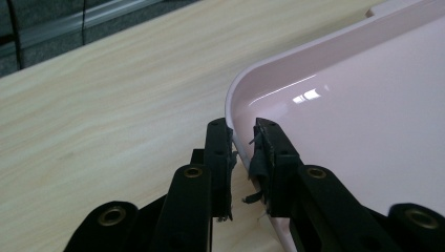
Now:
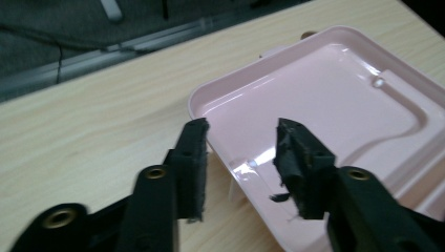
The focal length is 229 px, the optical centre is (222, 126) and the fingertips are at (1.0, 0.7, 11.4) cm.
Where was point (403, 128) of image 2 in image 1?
out of view
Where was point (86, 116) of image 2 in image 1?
[84, 104]
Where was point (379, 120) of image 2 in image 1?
out of view
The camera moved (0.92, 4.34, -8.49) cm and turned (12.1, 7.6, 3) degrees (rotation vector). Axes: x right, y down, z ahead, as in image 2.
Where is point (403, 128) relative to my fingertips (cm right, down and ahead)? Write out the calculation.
Same point in image 1: out of view, so can't triangulate
Depth by eye: about 24.3 cm
Right of the camera: about 19.5 cm
Down from the camera: about 0.3 cm
From the fingertips = (right, down, depth) - fingertips = (19.5, 0.3, 24.3) - (1.0, 0.7, 11.4) = (18.5, -0.4, 12.9) cm
If I closed now, would that point be between the fingertips? no
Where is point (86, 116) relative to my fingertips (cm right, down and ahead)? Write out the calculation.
Same point in image 1: (84, 104)
Lens distortion: small
Corrected for the turn = (84, 104) rotated by (-12.1, -7.6, -3) degrees = (38, 162)
Disparity in x = 38 - 86 = -48 px
Pixels from centre = 38 - 222 = -184 px
Depth = (focal length * move right - pixels from centre * move ahead) / disparity = (229 * 0.92 - (-184) * (-8.49)) / (-48) = (210.68 - 1562.16) / (-48) = -1351.48 / (-48) = 28.2 cm
Right of the camera: about -17.0 cm
Down from the camera: about -1.3 cm
From the fingertips = (right, down, depth) - fingertips = (-17.0, -1.3, 28.2) - (1.0, 0.7, 11.4) = (-18.0, -2.0, 16.8) cm
If I closed now, would that point be between the fingertips? no
